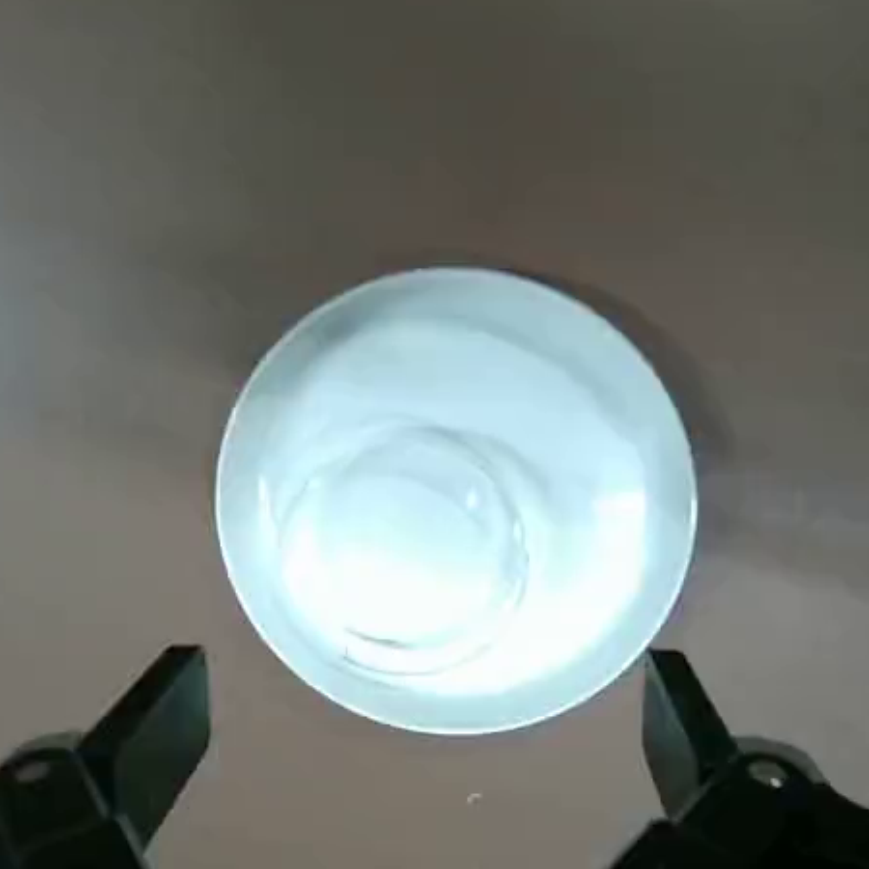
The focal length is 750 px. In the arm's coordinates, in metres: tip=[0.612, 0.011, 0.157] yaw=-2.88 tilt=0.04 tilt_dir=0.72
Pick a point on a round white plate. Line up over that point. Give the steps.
Round white plate: pixel (456, 495)
Going straight down, the gripper lands at: (470, 487)
Gap right in the image ≈ -0.005 m
Gap up in the image ≈ -0.004 m
Image right, in the arm's axes = (cos(yaw), sin(yaw)) = (cos(-2.88), sin(-2.88)) = (-0.966, -0.259)
Image up, in the arm's axes = (-sin(yaw), cos(yaw)) = (0.259, -0.966)
Move = gap right × image right + gap up × image up = -0.005 × (-0.966, -0.259) + (-0.004) × (0.259, -0.966) = (0.004, 0.005) m
Goal = tip + move = (0.612, 0.011) + (0.004, 0.005) = (0.616, 0.016) m
Length of the move = √(0.004² + 0.005²) = 0.006 m
Lined up before moving (within 0.02 m)? 0.006 < 0.02, so yes
